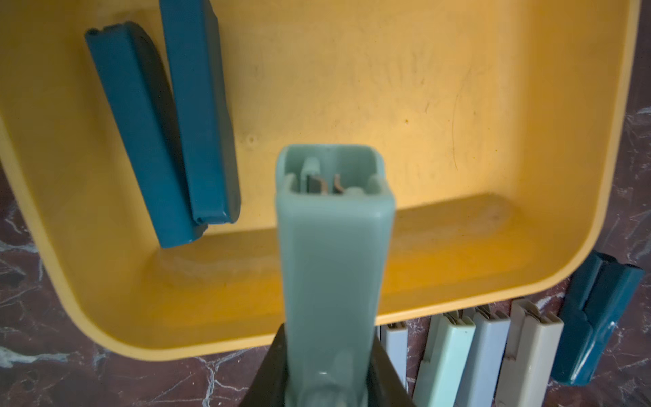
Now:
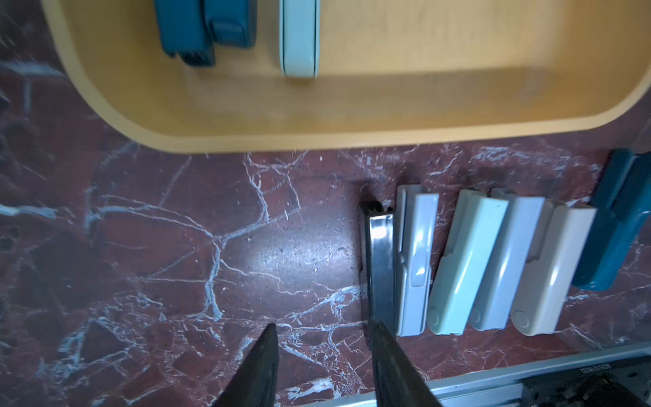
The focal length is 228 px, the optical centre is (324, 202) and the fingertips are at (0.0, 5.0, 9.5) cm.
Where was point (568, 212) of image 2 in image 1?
[536, 326]
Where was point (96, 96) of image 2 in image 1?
[93, 328]
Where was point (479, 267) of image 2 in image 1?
[453, 382]
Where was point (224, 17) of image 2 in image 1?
[209, 210]
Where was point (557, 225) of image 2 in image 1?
[529, 334]
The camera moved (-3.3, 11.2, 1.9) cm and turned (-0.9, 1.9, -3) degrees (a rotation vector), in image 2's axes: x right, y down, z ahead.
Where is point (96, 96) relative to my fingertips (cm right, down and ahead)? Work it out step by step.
Match in image 1: (93, 328)
Lens distortion: small
Corrected for the turn = (93, 328) rotated by (0.9, -1.9, 3) degrees = (73, 315)
Parallax in y = 315 − 96 = 219 px
Pixels from centre = 315 − 202 = 113 px
Depth = (focal length × move down − pixels from centre × move ahead) ÷ parallax = (228 × 11.2 − 113 × 1.9) ÷ 219 = (2553.6 − 214.7) ÷ 219 = 2338.9 ÷ 219 = 10.7 cm
Right of the camera ≈ -10.7 cm
Down from the camera ≈ -4.7 cm
Offset = (right, down, depth) − fingertips = (-10.7, -4.7, 10.7) − (0.0, 5.0, 9.5) = (-10.7, -9.7, 1.2) cm
Is that point where the fingertips would close? no
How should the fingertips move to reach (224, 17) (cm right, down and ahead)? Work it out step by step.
Match in image 1: (209, 210)
Lens distortion: small
Corrected for the turn = (209, 210) rotated by (0.9, -1.9, 3) degrees = (199, 200)
Parallax in y = 200 − 17 = 183 px
Pixels from centre = 200 − 202 = -2 px
Depth = (focal length × move down − pixels from centre × move ahead) ÷ parallax = (228 × 11.2 − (-2) × 1.9) ÷ 183 = (2553.6 − (-3.8)) ÷ 183 = 2557.4 ÷ 183 = 14.0 cm
Right of the camera ≈ -6.1 cm
Down from the camera ≈ -10.7 cm
Offset = (right, down, depth) − fingertips = (-6.1, -10.7, 14.0) − (0.0, 5.0, 9.5) = (-6.1, -15.7, 4.5) cm
Is that point where the fingertips would close? no
